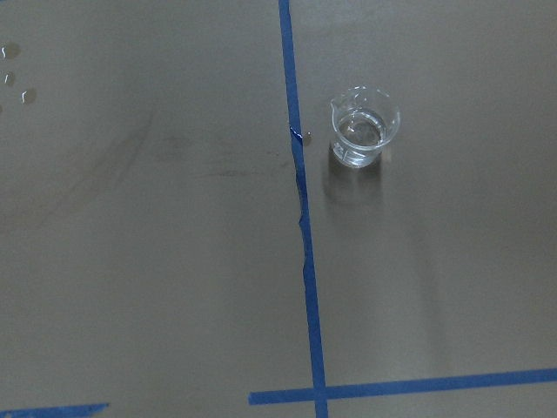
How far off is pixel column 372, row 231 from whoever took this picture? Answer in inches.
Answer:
13.6
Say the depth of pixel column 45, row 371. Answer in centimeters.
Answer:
34.8
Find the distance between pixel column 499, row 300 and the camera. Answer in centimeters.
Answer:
33.0
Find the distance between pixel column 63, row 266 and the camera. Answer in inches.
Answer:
14.1
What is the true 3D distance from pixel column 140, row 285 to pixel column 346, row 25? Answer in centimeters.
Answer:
30.0
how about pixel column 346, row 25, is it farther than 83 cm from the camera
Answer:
No
